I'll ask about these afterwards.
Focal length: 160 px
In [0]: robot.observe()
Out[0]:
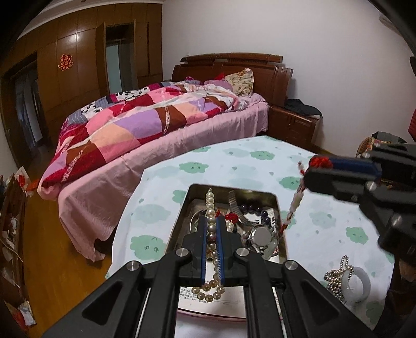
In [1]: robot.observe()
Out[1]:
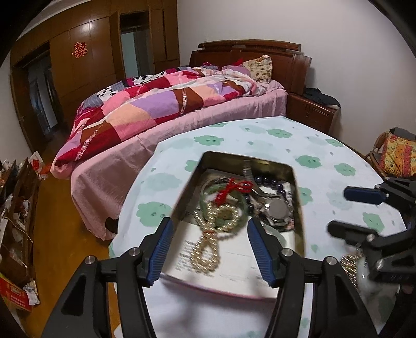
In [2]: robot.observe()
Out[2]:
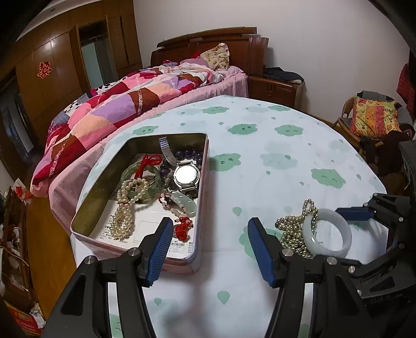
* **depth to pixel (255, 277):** 13.2 cm
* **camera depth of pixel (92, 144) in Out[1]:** 58.8 cm
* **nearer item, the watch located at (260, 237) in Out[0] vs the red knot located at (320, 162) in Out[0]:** The red knot
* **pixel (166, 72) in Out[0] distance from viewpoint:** 275.8 cm
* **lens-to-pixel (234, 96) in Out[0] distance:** 125.4 cm
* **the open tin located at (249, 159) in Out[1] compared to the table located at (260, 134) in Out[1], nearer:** The open tin
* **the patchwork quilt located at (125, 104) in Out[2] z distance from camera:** 75.5 cm
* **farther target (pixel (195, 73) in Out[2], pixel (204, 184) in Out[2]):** Pixel (195, 73) in Out[2]
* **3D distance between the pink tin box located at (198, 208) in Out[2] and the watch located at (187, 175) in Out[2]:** 7.4 cm
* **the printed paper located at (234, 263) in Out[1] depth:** 16.4 cm
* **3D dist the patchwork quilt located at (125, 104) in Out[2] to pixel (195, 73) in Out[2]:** 71.9 cm
